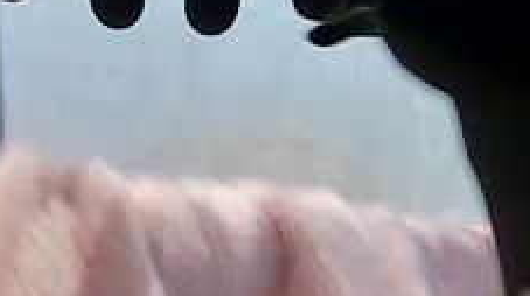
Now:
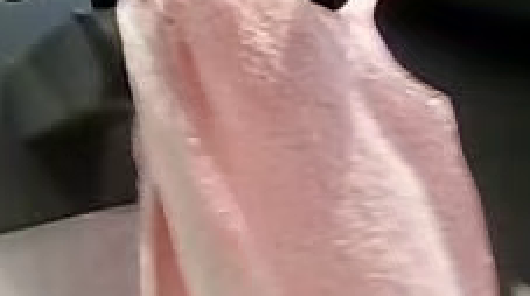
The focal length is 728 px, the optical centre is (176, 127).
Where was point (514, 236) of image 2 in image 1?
on the gripper
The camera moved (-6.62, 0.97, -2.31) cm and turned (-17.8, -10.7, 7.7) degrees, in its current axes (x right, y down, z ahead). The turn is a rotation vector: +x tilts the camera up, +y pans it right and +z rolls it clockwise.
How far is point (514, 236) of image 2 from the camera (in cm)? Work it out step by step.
Same point in image 1: it moves with the camera, so can't triangulate
Estimated depth ~ 7.3 cm
